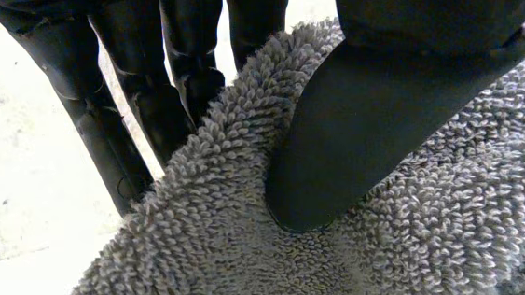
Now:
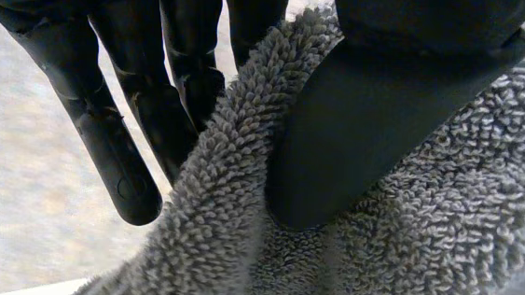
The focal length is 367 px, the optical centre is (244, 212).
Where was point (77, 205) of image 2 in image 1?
out of view
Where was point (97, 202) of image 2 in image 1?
out of view
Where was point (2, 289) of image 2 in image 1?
out of view
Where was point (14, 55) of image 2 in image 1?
out of view
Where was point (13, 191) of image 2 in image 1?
out of view
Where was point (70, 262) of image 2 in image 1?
out of view
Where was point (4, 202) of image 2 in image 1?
out of view
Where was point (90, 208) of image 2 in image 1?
out of view
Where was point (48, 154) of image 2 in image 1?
out of view
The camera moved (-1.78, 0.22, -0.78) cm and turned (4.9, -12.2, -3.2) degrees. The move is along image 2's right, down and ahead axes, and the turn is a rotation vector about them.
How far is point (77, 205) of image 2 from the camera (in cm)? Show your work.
In image 1: out of view, so can't triangulate
Depth by eye ≈ 67.8 cm
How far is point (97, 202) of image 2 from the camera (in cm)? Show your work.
In image 1: out of view, so can't triangulate
Depth by eye ≈ 68.6 cm
